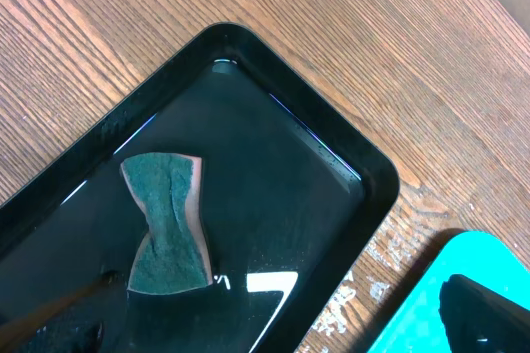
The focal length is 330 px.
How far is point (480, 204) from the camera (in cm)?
31.4
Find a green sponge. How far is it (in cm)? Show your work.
Location: (169, 225)
Endpoints: (161, 153), (170, 294)
Size in pixels = sqrt((170 - 161)^2 + (294 - 153)^2) = 141 px
Real size: about 8.9 cm
Depth = focal length * real size / size in pixels = 330 * 8.9 / 141 = 20.8 cm
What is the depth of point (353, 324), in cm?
25.7
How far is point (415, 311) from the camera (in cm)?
26.8
